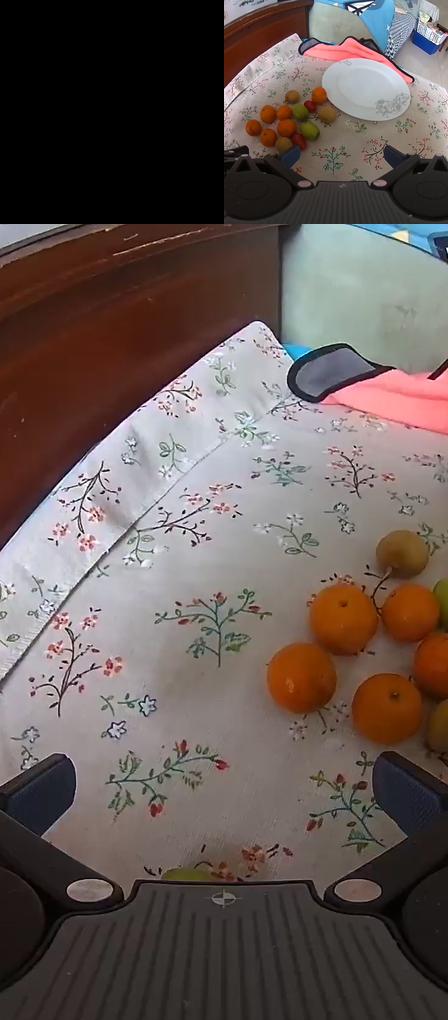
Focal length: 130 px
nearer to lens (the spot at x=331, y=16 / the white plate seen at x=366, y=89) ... the white plate seen at x=366, y=89
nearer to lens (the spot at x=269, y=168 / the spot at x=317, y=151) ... the spot at x=269, y=168
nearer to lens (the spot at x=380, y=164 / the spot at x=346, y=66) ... the spot at x=380, y=164
